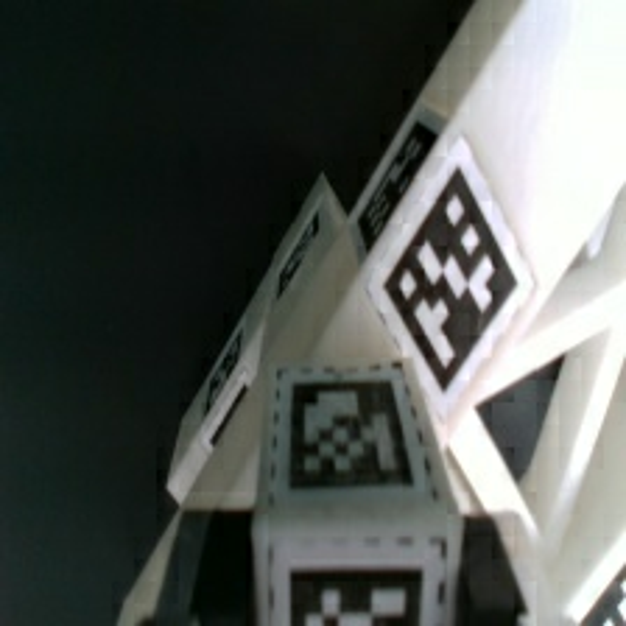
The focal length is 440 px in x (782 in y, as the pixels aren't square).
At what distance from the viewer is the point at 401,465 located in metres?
0.069

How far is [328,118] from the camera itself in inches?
7.24

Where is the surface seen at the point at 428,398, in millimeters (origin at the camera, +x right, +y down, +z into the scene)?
(25, 11, 97)

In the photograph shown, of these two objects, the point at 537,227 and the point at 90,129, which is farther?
the point at 90,129

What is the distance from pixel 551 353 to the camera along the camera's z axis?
0.348 feet

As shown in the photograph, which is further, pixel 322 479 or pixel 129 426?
pixel 129 426

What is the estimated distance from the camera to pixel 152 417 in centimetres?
20.6

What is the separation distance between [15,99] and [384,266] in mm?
166

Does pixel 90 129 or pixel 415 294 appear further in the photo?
pixel 90 129

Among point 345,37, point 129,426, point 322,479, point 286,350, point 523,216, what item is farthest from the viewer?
point 129,426

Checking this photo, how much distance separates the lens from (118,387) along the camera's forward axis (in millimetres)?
203

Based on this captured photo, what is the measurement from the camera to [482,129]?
0.287ft

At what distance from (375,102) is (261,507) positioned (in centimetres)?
14.0

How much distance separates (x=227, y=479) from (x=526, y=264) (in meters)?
0.071

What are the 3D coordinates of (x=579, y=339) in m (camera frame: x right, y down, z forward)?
(0.063, 0.004, 0.106)

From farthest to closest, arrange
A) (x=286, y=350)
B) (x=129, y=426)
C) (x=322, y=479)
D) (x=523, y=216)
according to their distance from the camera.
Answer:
(x=129, y=426), (x=286, y=350), (x=523, y=216), (x=322, y=479)

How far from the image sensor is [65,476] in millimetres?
210

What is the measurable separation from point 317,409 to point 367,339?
21 millimetres

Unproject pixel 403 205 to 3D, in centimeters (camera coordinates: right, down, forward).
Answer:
(1.8, -1.2, 9.1)

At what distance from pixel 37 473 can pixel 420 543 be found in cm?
20.9

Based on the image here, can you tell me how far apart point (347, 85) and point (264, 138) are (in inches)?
1.45

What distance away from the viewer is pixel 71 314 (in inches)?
7.69

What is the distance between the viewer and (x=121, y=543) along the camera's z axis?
0.714 feet
